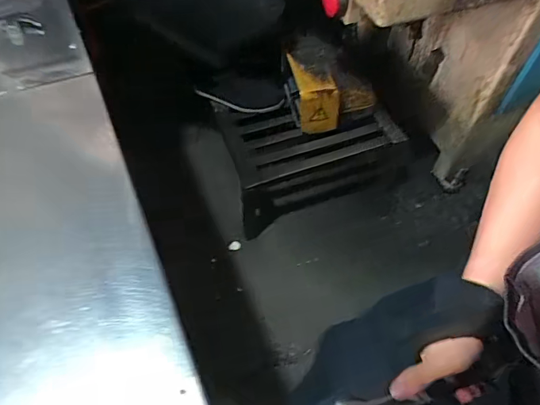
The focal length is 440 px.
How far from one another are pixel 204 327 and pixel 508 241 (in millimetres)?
922

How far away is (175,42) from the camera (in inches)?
44.30

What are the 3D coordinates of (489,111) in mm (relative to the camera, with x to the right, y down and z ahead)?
(564, -234, 1127)

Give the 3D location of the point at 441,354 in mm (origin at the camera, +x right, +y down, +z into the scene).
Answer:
(167, 147, 425)

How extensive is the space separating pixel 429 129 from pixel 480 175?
0.747ft

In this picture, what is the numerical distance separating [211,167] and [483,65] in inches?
31.45

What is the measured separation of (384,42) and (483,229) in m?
0.97

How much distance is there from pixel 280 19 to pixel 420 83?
45.0 centimetres

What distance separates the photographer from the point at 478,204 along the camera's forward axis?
134.9 cm

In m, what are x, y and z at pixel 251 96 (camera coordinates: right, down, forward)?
(-0.055, -0.315, 1.308)

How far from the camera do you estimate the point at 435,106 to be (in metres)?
1.27

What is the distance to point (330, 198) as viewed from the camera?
1.37 meters

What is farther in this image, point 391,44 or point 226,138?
point 391,44

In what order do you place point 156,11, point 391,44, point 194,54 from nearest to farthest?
point 156,11, point 194,54, point 391,44

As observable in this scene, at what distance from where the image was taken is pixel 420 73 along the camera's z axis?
1.29 metres

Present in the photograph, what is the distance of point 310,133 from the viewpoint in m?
1.17

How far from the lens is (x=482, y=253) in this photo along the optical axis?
45.1 cm

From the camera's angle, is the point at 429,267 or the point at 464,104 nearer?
the point at 464,104

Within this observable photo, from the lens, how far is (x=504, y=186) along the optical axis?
0.47 metres

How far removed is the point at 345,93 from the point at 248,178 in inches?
13.47

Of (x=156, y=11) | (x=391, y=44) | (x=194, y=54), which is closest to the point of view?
(x=156, y=11)

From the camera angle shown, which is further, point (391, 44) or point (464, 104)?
point (391, 44)

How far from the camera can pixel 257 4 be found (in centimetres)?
113.8
